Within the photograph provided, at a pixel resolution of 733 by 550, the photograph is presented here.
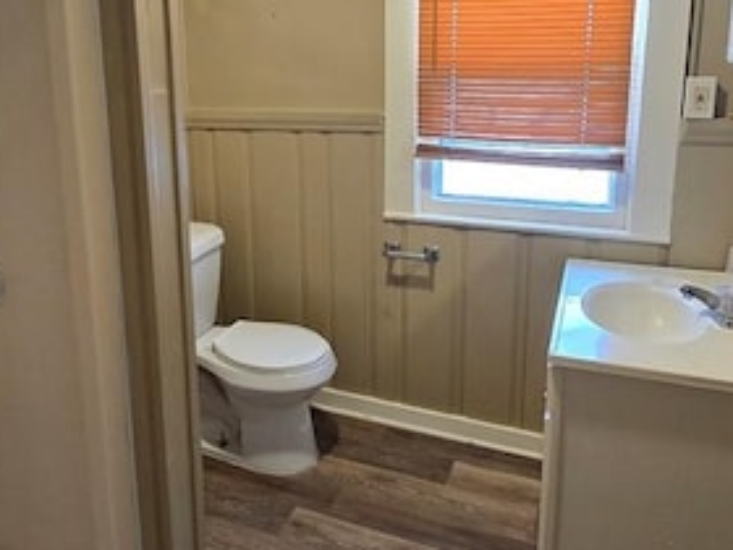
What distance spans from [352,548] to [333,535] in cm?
7

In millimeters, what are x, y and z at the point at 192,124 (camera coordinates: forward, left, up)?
(2396, 682, 586)

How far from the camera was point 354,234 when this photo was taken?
92.4 inches

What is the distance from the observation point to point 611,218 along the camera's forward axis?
2127mm

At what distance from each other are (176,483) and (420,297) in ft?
4.12

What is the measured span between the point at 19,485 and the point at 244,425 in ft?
3.00

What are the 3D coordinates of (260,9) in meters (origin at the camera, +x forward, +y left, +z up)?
(2.19, 0.39, 0.95)

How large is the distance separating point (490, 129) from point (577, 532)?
116 cm

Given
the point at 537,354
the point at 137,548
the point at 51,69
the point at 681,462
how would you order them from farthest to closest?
the point at 537,354 > the point at 681,462 > the point at 137,548 > the point at 51,69

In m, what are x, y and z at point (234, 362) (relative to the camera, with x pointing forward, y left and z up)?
(2.10, 0.44, -0.27)

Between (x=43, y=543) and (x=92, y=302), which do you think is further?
(x=43, y=543)

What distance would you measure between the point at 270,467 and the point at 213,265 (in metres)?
0.70

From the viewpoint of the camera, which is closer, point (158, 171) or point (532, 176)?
point (158, 171)

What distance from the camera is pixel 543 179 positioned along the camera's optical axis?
2220mm

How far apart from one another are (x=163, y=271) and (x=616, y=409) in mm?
1012

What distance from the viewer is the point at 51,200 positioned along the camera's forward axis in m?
1.08

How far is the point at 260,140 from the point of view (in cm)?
234

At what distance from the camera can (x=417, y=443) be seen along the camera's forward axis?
2415mm

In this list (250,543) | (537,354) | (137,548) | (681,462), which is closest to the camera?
(137,548)

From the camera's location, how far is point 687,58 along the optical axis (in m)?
1.90

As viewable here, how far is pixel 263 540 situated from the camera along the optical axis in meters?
1.94

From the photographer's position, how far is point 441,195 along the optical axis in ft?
7.49

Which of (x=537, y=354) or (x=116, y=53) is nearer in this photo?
(x=116, y=53)
